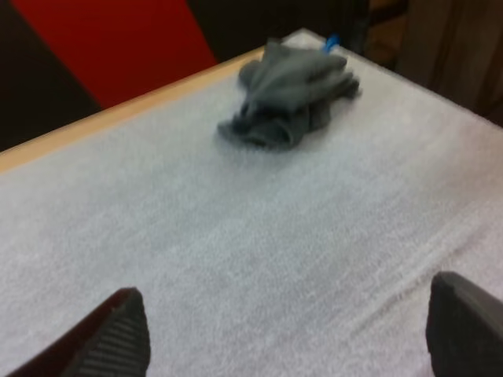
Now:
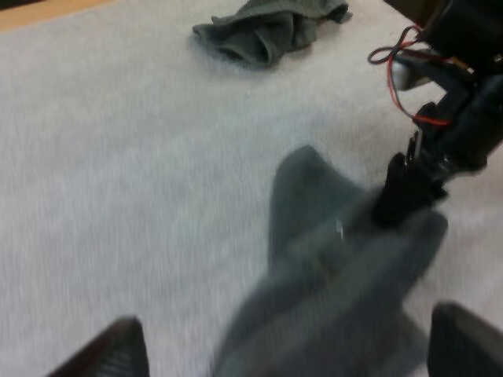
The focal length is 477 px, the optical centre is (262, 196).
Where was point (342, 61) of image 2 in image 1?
[359, 134]
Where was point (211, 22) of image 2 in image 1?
[233, 116]
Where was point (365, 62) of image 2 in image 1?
[382, 132]
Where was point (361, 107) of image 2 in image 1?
[384, 176]
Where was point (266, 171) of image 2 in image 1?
[300, 250]
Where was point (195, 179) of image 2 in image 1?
[233, 267]
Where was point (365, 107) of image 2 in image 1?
[387, 175]
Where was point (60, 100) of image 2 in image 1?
[105, 209]
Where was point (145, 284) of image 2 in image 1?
out of view
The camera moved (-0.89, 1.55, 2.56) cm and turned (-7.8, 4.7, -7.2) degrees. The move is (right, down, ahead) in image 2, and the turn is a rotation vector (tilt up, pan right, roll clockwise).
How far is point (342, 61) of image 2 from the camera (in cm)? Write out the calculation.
Same point in image 1: (359, 134)
Lens distortion: small
With the camera's turn undone = (359, 134) rotated by (7.8, -4.7, 7.2) degrees = (332, 78)
Parallax in y = 78 − 61 = 17 px
Pixels from centre = 78 − 196 = -118 px
Depth = (focal length × move down − pixels from centre × move ahead) / parallax = (477 × 1.55 − (-118) × 2.56) / 17 = (739.35 − (-302.08)) / 17 = 1041.43 / 17 = 61.3 cm
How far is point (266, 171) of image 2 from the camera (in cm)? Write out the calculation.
Same point in image 1: (300, 250)
Lens distortion: small
With the camera's turn undone = (300, 250) rotated by (7.8, -4.7, 7.2) degrees = (258, 187)
Parallax in y = 187 − 171 = 16 px
Pixels from centre = 187 − 196 = -9 px
Depth = (focal length × move down − pixels from centre × move ahead) / parallax = (477 × 1.55 − (-9) × 2.56) / 16 = (739.35 − (-23.04)) / 16 = 762.39 / 16 = 47.6 cm
